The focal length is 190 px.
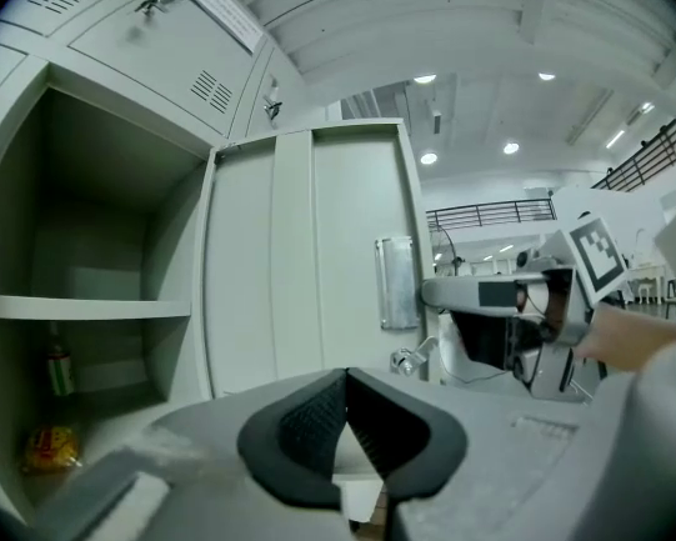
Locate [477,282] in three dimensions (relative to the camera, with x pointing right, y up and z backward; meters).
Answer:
(0.104, -0.009, -0.121)

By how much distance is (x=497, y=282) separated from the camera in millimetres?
113

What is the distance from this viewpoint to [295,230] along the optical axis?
0.19 metres

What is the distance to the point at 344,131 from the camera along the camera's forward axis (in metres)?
0.20

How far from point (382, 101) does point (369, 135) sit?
4.72 metres

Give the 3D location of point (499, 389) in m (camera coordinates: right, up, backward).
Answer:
(1.357, -1.002, -1.131)

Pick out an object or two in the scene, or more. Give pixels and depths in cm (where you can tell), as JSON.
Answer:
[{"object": "yellow packet", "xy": [48, 449]}, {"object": "door latch", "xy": [407, 359], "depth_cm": 15.5}]

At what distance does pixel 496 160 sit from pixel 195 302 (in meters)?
7.13

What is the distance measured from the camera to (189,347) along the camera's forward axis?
0.726 ft

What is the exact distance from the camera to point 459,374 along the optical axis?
1.55 meters

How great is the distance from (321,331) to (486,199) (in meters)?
6.55

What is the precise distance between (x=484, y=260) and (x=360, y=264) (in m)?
5.67

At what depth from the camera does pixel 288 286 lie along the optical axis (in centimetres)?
18.7

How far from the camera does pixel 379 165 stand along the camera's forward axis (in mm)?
204

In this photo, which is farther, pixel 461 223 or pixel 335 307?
pixel 461 223

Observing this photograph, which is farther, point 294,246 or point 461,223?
point 461,223

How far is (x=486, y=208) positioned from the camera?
453.7 centimetres

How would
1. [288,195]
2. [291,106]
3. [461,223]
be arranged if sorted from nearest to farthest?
[288,195] < [291,106] < [461,223]
